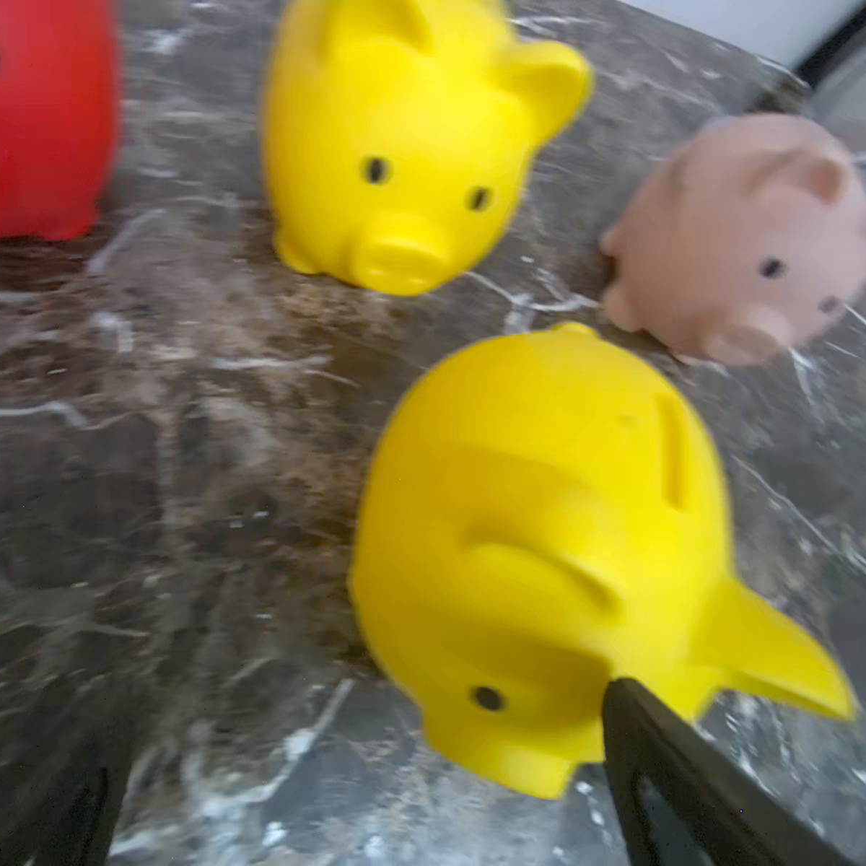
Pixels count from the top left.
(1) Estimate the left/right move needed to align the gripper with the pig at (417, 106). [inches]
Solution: 0.6 in right
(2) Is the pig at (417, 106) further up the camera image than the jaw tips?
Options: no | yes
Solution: yes
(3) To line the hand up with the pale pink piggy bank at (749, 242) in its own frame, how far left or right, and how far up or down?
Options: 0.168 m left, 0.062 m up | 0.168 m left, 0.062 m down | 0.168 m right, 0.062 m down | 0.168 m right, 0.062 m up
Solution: 0.168 m right, 0.062 m up
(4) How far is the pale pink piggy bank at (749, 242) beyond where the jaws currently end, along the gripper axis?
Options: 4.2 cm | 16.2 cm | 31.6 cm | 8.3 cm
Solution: 16.2 cm
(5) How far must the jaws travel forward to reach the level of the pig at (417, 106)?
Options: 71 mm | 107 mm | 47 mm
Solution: 107 mm
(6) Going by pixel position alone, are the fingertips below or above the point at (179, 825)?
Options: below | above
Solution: above
